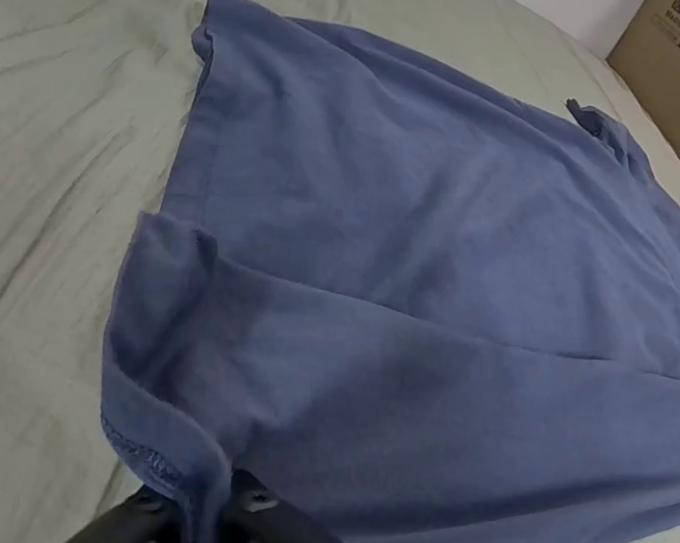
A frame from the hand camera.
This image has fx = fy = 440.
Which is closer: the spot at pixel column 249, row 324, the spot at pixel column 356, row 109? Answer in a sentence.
It's the spot at pixel column 249, row 324.
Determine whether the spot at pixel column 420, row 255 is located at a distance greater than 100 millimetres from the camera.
yep
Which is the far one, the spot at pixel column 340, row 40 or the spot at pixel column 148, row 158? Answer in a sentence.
The more distant is the spot at pixel column 340, row 40.
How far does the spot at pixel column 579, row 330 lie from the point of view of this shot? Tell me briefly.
About 259 millimetres.
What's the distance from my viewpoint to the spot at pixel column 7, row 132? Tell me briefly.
Depth: 172 millimetres.
